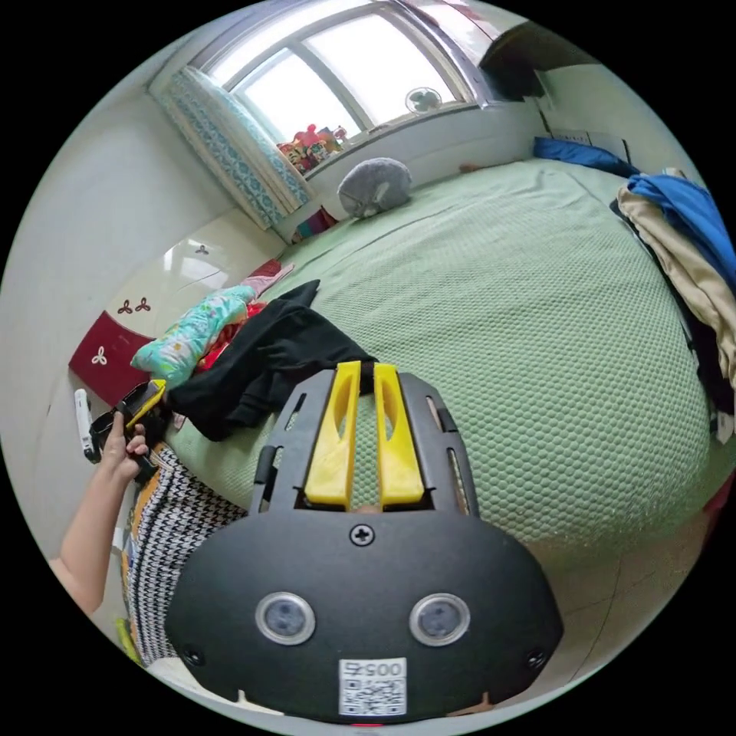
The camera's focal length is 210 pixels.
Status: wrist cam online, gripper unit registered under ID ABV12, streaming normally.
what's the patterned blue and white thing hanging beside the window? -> A curtain
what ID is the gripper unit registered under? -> The gripper unit is registered under ID ABV12.
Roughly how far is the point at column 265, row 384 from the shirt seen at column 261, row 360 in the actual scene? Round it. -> 4 centimeters
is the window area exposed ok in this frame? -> No, it's blown out to white
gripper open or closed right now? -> Slightly open
